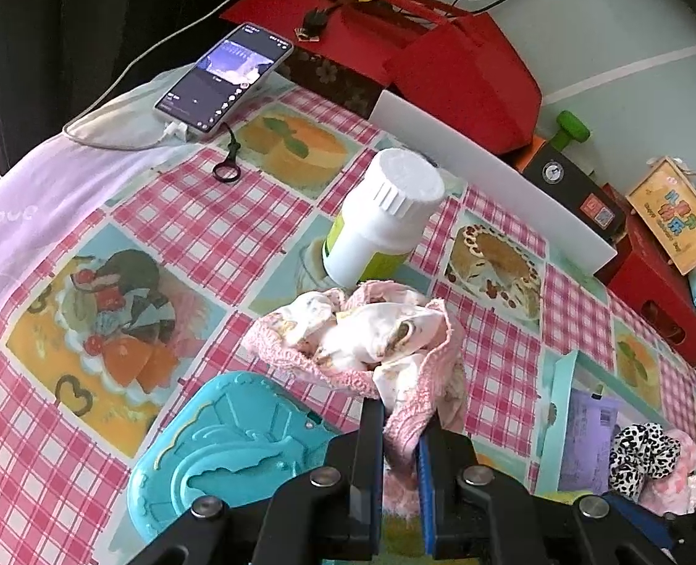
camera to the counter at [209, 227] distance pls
Around 27.0 centimetres.
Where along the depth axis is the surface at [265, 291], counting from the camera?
Around 26.0 centimetres.
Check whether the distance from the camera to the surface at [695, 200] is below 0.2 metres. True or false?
False.
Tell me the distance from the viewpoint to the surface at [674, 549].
Around 10.3 centimetres.
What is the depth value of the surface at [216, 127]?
Around 32.8 centimetres.
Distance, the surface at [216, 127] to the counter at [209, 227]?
Around 12.3 centimetres.
